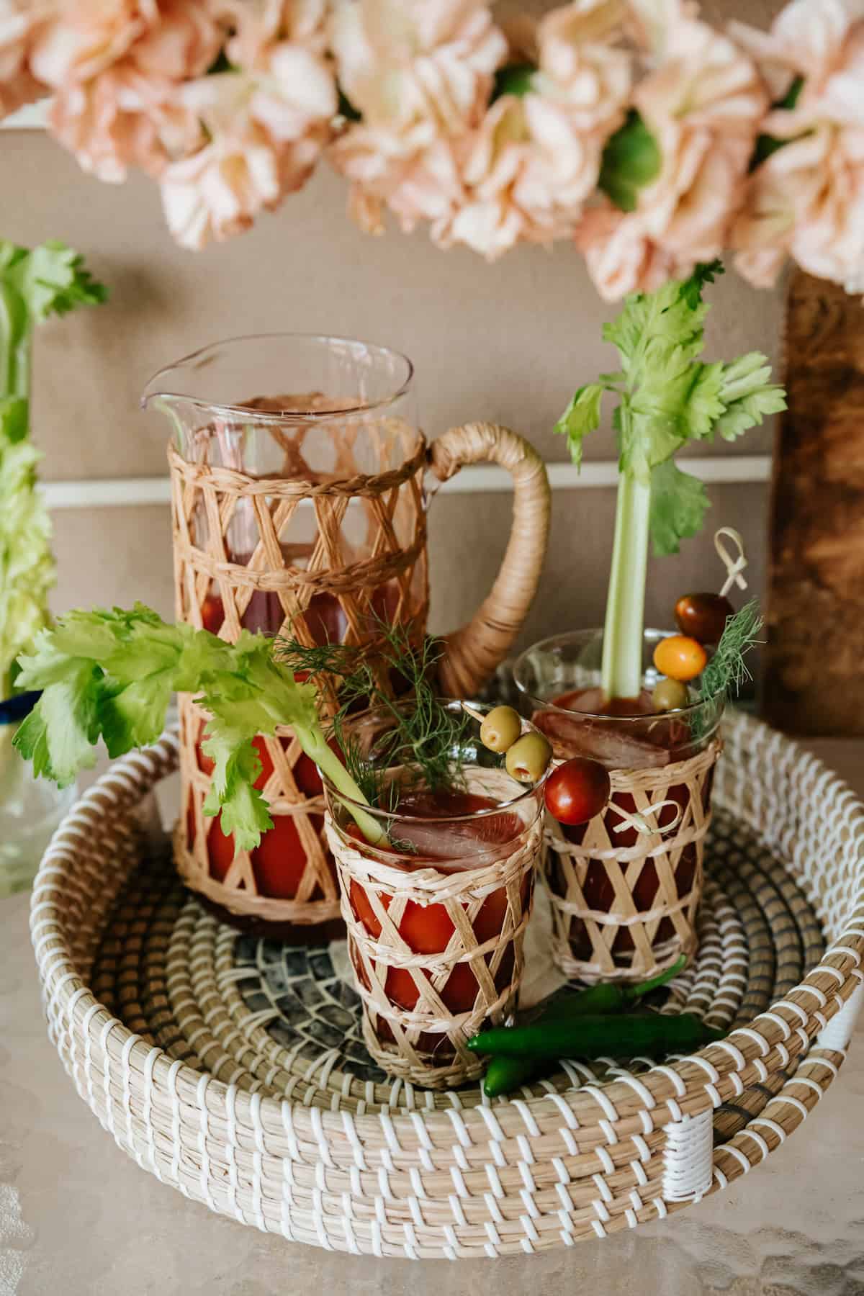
Query: From the camera, how far is the serrano chile pepper near (597, 1036)?
Result: 70.1 cm
Query: Guess how far the red tomato drink near (433, 921) is from the lens.
Result: 66.9 cm
Query: The point at (88, 443) and the dill sprig near (410, 725): which is further from the camera?
Result: the point at (88, 443)
Query: How far into the scene is the glass pitcher near (314, 561), counting from the camera?
Result: 71.4 cm
Query: How far is the green celery rib near (627, 591) from the serrano chile pepper near (597, 1036)?
Result: 18.3 cm
Query: Is the green celery rib near (627, 591) nearer than 100 cm to the camera or not? (Y/N)
Result: Y
Query: How far from the camera would you say the point at (374, 593) is?
Result: 74.2 cm
